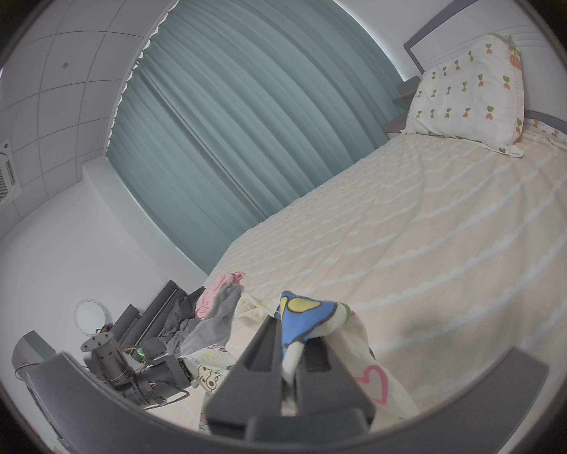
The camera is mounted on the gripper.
> camera to the spot at pixel (261, 266) distance pls
(in mm)
691 mm
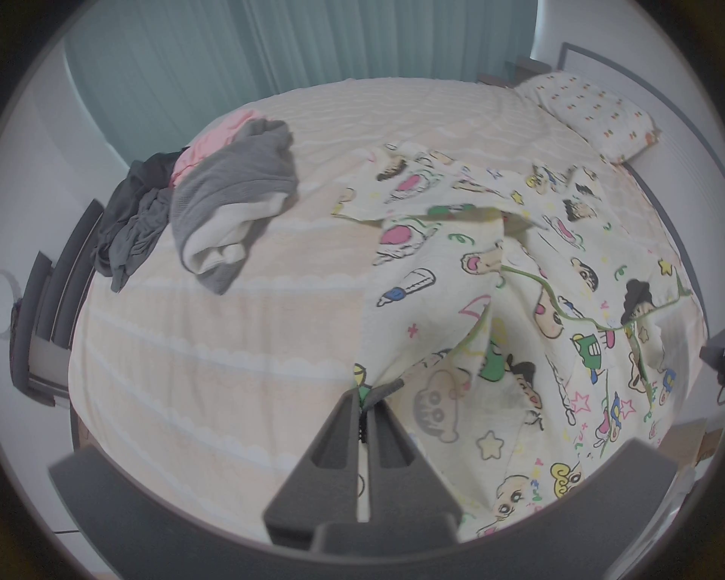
> camera to the spot at pixel (479, 233) distance pls
(in mm)
134 mm
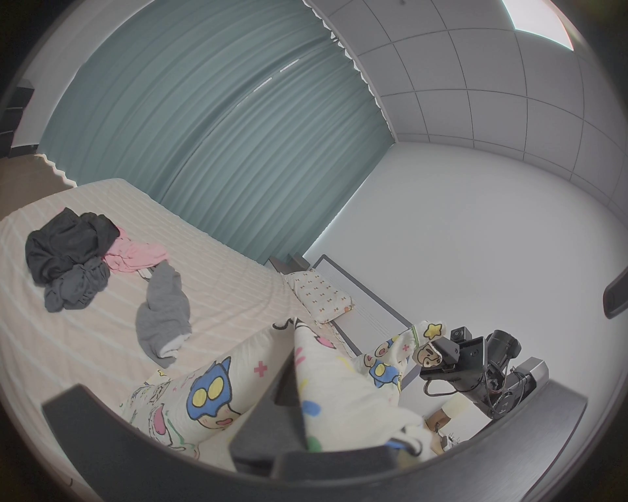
> camera to the spot at pixel (232, 268) distance pls
(in mm)
1059 mm
